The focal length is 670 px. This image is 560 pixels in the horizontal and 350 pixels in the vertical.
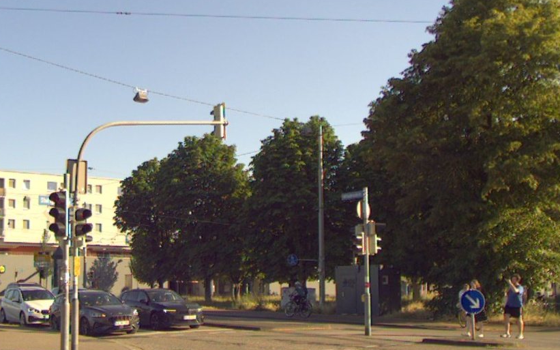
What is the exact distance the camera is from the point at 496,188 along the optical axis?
110ft

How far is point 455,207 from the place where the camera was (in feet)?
109

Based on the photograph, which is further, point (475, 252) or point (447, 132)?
point (447, 132)

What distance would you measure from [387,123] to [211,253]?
24.0m

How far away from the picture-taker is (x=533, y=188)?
36.4 meters

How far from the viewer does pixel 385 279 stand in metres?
37.6

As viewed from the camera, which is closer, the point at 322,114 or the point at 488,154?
the point at 488,154

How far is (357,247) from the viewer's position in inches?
814

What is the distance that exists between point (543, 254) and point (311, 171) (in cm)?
1929

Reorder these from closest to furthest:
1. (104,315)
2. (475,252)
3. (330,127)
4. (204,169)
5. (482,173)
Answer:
(104,315) → (482,173) → (475,252) → (330,127) → (204,169)

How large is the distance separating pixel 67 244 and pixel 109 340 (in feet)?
11.5

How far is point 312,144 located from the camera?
49690mm

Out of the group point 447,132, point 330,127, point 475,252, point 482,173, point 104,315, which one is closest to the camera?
point 104,315

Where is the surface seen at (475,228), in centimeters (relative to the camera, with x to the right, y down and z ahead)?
(855, 240, 3240)

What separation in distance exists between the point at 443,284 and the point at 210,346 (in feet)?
70.5

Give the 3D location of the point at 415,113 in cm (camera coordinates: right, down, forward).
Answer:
(668, -293, 3705)

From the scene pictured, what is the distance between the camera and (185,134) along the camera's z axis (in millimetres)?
55775

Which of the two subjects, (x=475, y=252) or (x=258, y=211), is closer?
(x=475, y=252)

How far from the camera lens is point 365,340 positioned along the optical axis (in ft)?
55.9

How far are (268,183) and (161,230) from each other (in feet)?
54.7

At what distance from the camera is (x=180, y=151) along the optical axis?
181ft

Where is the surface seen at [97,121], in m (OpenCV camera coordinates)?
(-4.25, -1.23, 15.40)

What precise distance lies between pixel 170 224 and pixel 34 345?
40.0 meters
